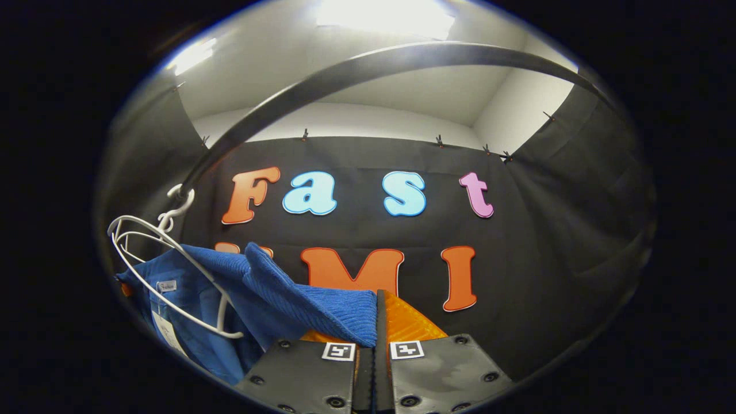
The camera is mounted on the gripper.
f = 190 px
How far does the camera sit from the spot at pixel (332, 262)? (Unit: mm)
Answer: 566mm
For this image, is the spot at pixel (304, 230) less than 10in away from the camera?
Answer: no
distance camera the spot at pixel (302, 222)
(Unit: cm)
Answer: 61.8cm
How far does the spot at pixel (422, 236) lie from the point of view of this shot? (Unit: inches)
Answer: 24.8in
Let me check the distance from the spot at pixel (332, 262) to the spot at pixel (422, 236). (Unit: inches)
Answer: 12.8in
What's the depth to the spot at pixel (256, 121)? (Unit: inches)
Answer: 3.4in
